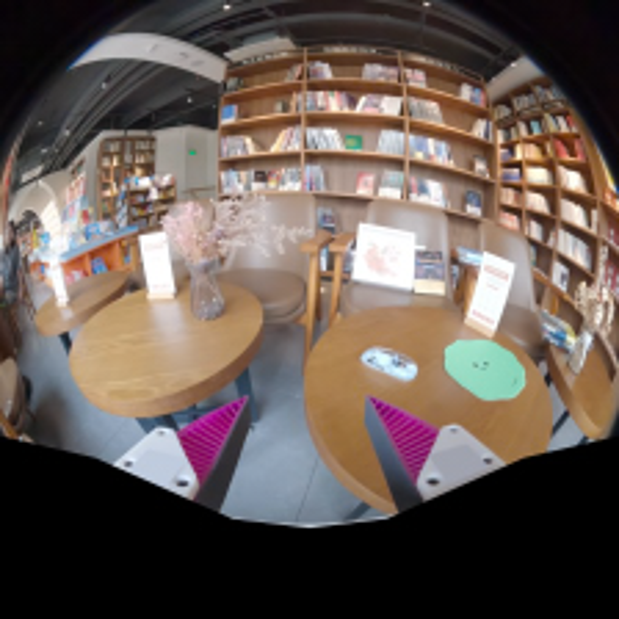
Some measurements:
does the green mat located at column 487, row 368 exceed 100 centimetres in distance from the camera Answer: no
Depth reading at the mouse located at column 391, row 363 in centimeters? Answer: It's roughly 43.8 centimetres from the lens.
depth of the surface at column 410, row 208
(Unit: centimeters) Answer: It's roughly 111.1 centimetres from the lens.
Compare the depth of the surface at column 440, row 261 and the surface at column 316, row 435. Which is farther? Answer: The surface at column 440, row 261, I'd say.
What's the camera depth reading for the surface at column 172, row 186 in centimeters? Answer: It's 439.3 centimetres away.
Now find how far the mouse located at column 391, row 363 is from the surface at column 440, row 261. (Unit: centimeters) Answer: ~85.0 centimetres
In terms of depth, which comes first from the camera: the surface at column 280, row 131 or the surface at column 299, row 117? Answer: the surface at column 299, row 117
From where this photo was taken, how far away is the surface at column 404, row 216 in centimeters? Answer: About 111.9 centimetres from the camera.
